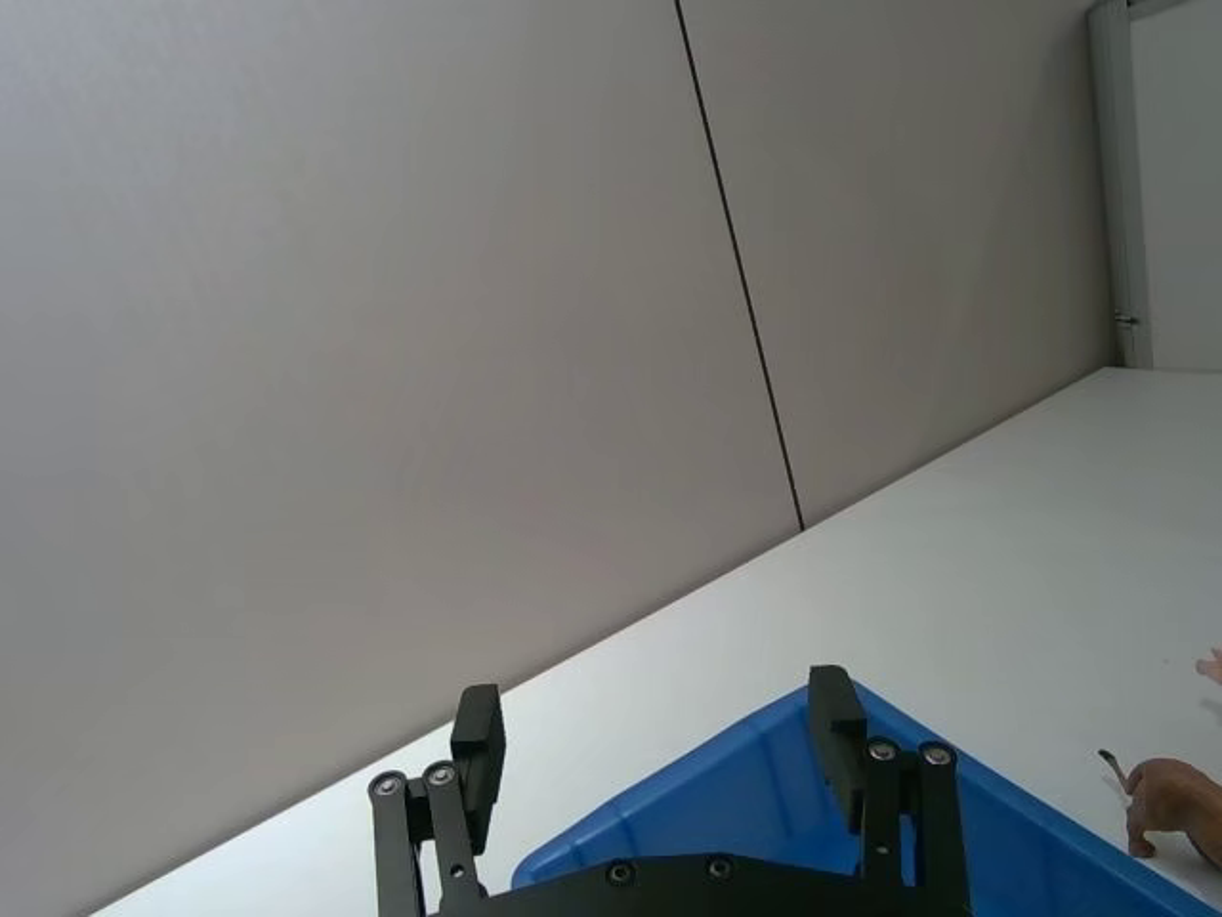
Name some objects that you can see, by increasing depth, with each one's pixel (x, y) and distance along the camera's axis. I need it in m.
1. brown animal figurine: [1171, 795]; 0.286 m
2. blue plastic bin: [755, 789]; 0.342 m

